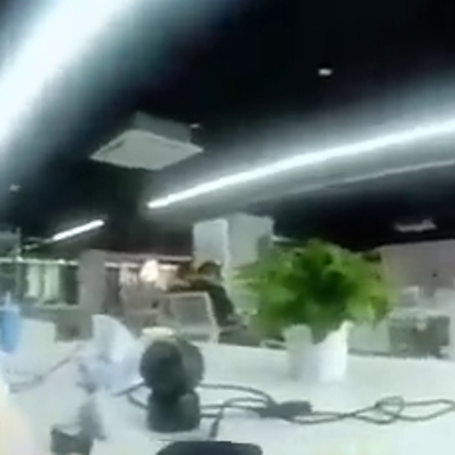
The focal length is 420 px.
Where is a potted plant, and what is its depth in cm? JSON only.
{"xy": [315, 289], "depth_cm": 84.7}
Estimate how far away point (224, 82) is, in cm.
302.9
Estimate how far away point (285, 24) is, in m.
2.326
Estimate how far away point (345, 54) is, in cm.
260.0
